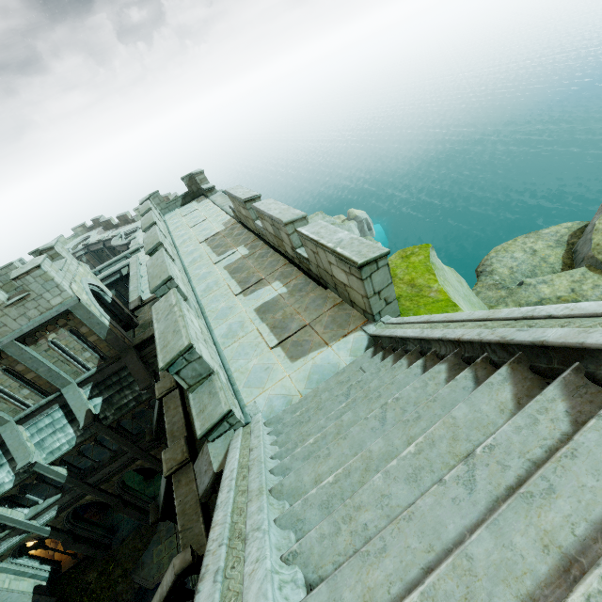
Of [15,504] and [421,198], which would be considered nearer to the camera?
[15,504]

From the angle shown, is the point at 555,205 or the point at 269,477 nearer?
the point at 269,477

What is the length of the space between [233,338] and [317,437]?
399cm

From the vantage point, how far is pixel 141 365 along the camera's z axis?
52.0ft

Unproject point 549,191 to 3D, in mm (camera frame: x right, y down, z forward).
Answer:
(40863, -17998, 49438)

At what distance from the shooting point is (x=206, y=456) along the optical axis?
182 inches

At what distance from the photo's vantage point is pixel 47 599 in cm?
1773

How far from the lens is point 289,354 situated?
5781mm

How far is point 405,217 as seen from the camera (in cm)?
5756

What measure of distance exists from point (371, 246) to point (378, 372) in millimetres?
2133

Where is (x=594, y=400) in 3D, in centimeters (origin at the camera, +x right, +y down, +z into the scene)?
(170, 57, 174)

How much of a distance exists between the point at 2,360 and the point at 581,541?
1950 cm

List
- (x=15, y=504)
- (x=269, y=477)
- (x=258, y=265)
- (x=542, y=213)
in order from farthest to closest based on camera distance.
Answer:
(x=542, y=213) > (x=15, y=504) > (x=258, y=265) > (x=269, y=477)

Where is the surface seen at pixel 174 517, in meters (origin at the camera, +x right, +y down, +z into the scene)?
(-4.47, 7.66, 10.63)

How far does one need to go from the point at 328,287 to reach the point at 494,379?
182 inches

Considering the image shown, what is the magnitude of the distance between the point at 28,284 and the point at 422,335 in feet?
52.6

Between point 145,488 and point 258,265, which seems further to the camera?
point 145,488

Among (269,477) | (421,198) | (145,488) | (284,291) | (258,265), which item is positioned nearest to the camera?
(269,477)

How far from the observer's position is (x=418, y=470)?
2.00m

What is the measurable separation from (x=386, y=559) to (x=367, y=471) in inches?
29.4

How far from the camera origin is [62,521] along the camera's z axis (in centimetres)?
1742

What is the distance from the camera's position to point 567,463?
1415 mm

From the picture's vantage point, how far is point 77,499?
1697 cm
